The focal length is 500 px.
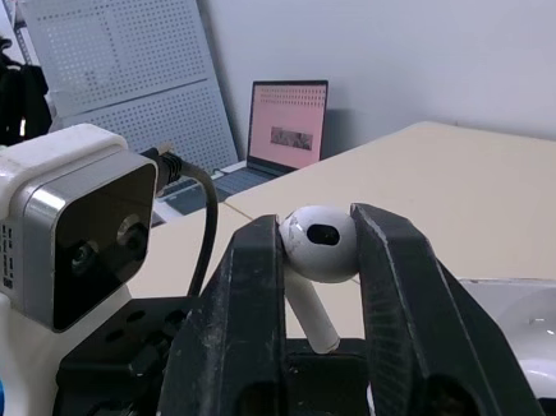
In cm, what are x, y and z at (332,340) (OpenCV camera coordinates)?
(1.4, 3.4, 13.2)

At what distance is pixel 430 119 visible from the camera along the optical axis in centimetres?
84.6

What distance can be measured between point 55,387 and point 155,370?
0.030 m

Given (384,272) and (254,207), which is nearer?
(384,272)

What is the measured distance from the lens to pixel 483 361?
0.063 meters

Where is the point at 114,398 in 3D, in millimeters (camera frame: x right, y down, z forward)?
(-40, 47, 125)

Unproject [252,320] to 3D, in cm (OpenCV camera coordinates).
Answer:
(-0.3, 1.5, 6.7)

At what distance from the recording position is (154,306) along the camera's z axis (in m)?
0.150

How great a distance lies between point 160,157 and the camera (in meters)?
0.167

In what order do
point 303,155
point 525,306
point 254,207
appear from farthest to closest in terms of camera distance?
1. point 303,155
2. point 254,207
3. point 525,306

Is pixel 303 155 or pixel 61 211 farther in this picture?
pixel 303 155

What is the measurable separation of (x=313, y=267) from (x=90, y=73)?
1.413 metres

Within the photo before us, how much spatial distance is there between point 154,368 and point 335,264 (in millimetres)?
61

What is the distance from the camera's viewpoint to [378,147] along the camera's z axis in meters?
0.778

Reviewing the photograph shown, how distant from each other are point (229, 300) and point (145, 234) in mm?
85

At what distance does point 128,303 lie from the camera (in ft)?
0.512

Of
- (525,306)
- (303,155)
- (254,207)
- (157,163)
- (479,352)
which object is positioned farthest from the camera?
(303,155)

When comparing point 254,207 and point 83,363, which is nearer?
point 83,363

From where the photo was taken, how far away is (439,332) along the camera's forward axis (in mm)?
65

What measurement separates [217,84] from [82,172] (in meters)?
1.429

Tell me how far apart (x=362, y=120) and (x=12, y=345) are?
92.5cm

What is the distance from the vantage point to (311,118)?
41.65 inches

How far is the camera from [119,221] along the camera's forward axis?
0.133m
